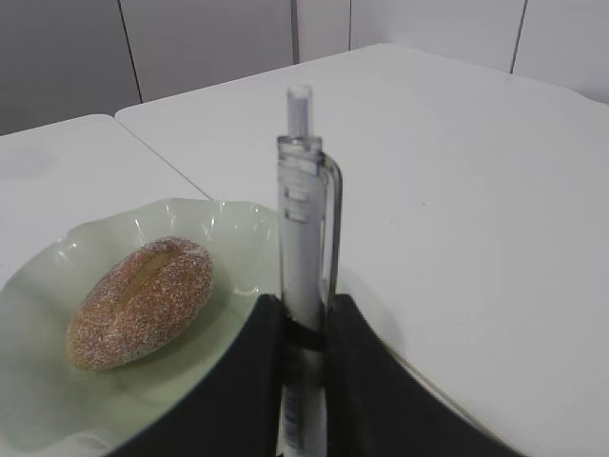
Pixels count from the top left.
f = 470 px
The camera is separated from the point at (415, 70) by 32 inches.
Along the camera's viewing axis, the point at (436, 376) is 12 inches out.
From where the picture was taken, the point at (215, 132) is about 25 inches away.
